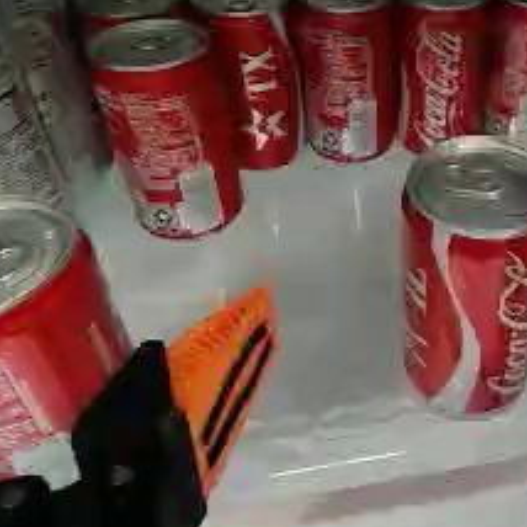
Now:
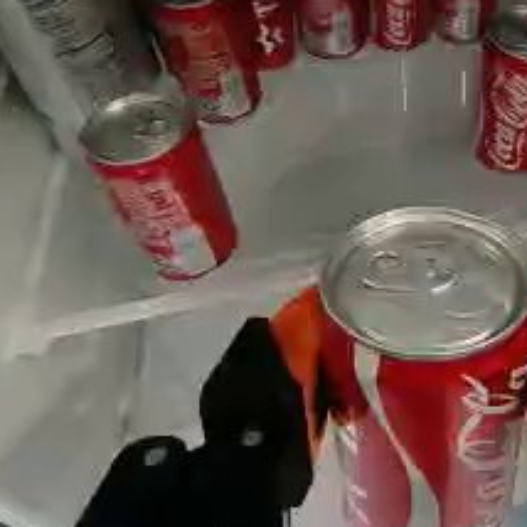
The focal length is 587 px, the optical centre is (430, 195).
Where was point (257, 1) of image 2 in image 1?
[250, 76]
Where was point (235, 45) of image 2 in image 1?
[208, 132]
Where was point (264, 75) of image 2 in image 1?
[249, 176]
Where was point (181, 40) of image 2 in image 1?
[125, 118]
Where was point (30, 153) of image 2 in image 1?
out of view
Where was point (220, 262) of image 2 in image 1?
hidden
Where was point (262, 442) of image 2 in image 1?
on the gripper
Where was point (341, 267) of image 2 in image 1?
moved
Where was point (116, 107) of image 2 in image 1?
out of view
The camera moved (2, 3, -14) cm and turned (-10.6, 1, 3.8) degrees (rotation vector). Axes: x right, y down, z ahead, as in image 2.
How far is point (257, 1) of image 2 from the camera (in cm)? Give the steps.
Match in image 1: (250, 76)
Lens distortion: small
With the camera's turn undone = (250, 76) rotated by (10.6, -1, -3.8) degrees = (217, -30)
Disparity in x = 217 - 257 = -40 px
Pixels from centre = 217 - 430 = -213 px
Depth = (focal length × move right - pixels from centre × move ahead) / disparity = (587 × 2 - (-213) × (-14)) / (-40) = (1174 - 2982) / (-40) = -1808 / (-40) = 45.2 cm
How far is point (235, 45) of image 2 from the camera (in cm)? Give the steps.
Match in image 1: (208, 132)
Lens distortion: small
With the camera's turn undone = (208, 132) rotated by (10.6, -1, -3.8) degrees = (180, 34)
Disparity in x = 180 - 235 = -55 px
Pixels from centre = 180 - 430 = -250 px
Depth = (focal length × move right - pixels from centre × move ahead) / disparity = (587 × 2 - (-250) × (-14)) / (-55) = (1174 - 3500) / (-55) = -2326 / (-55) = 42.3 cm
